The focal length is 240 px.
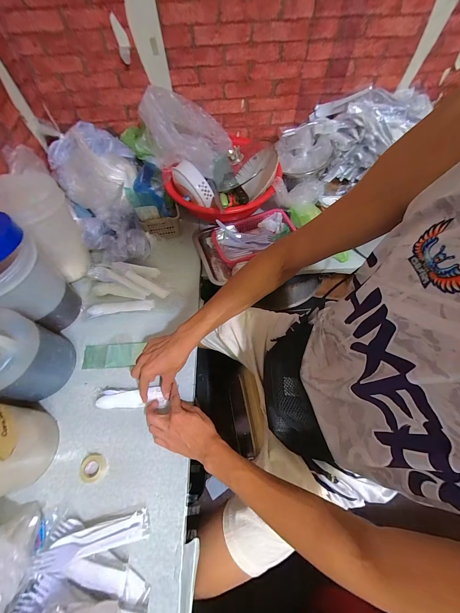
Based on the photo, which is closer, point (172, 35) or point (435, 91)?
point (172, 35)

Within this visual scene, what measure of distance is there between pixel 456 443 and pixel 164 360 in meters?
0.41

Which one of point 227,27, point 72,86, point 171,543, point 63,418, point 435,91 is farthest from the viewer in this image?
point 435,91

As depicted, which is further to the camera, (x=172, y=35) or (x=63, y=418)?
(x=172, y=35)

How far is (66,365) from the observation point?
0.53 m

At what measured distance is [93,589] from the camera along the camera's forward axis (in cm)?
38.2

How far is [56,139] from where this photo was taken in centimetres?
67.0

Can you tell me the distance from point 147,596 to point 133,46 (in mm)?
1152

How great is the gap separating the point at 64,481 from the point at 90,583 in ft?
0.53

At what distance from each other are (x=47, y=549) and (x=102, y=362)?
314 mm

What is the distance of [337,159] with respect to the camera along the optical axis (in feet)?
2.41

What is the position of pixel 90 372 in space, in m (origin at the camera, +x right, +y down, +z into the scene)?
(-0.322, 0.152, 0.549)

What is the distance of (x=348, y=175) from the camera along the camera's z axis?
30.25 inches

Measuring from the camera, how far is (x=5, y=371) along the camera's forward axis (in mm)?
409

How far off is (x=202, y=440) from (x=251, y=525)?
174mm

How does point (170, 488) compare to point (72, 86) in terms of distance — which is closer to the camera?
point (170, 488)

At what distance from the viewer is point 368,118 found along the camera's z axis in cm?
66.6

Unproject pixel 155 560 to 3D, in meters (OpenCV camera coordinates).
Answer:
(-0.127, 0.435, 0.407)

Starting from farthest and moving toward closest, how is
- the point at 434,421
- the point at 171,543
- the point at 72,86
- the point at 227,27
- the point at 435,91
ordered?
the point at 435,91 > the point at 72,86 > the point at 227,27 > the point at 171,543 > the point at 434,421

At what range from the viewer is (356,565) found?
256 mm

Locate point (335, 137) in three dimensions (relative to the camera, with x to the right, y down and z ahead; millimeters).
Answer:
(318, -511, 722)

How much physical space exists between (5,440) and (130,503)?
0.784 ft

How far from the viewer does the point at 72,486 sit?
45.2cm
